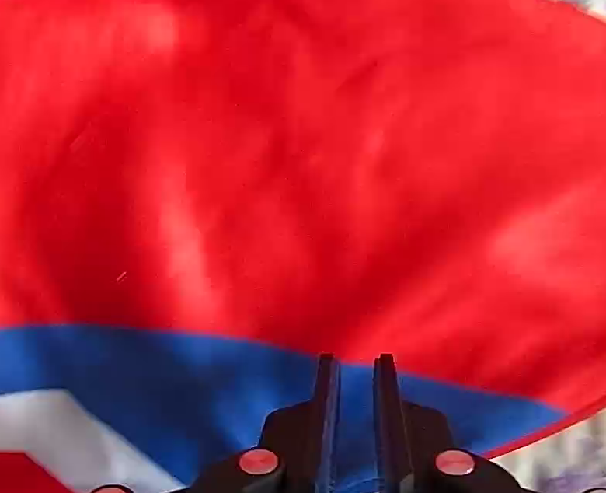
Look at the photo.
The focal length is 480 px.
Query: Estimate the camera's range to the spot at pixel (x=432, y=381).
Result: 0.139 m
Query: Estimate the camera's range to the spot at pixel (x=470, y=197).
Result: 0.146 m
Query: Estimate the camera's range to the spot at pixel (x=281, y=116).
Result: 0.138 m
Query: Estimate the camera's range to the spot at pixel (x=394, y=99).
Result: 0.144 m
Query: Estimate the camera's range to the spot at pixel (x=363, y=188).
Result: 0.141 m
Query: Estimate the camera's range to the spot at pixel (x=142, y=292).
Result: 0.129 m
